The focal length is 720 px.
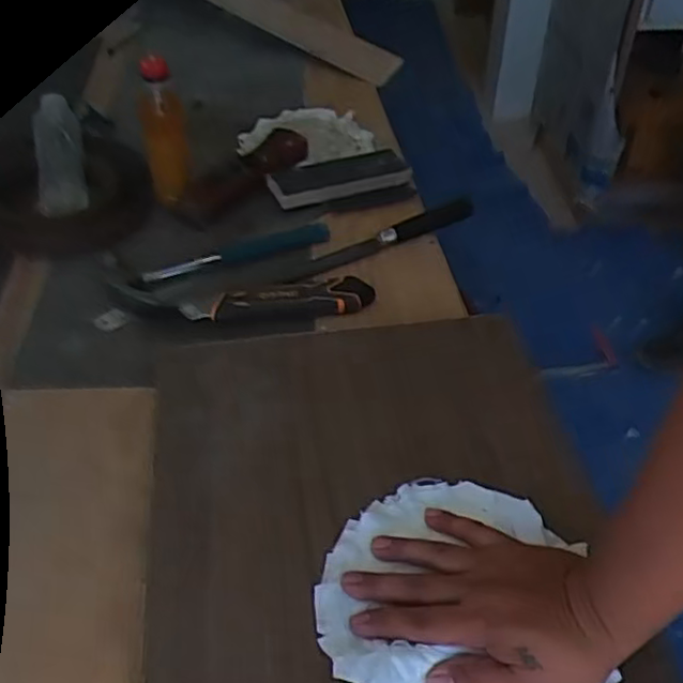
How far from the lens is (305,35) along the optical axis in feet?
3.950

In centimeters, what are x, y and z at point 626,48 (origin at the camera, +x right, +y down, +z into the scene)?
(63.1, -64.8, 159.9)

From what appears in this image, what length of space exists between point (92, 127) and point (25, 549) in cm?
65.2

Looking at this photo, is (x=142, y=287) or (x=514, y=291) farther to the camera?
(x=514, y=291)

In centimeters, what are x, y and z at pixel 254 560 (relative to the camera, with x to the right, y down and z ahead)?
(-6.3, 15.8, 52.1)

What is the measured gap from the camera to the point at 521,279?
1699mm

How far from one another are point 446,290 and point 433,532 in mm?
380

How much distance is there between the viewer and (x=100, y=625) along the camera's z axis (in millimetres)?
509

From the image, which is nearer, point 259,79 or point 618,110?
point 259,79

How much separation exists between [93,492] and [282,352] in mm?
207

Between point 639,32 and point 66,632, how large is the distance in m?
1.641

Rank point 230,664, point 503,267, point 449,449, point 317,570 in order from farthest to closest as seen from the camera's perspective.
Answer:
point 503,267 → point 449,449 → point 317,570 → point 230,664

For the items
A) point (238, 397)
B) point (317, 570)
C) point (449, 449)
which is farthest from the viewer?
point (238, 397)

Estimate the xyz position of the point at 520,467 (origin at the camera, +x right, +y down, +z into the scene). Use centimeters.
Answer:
(13.9, 9.7, 55.9)

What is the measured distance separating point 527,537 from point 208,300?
39.6 cm

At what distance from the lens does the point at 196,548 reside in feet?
1.715

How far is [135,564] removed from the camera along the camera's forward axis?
53.6cm

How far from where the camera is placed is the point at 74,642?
50.0cm

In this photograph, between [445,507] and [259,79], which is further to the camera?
[259,79]

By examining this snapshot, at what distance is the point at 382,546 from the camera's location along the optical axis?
51.5cm

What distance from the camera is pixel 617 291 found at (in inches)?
69.79

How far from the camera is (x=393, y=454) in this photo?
0.585 m

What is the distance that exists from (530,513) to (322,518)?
0.155 m
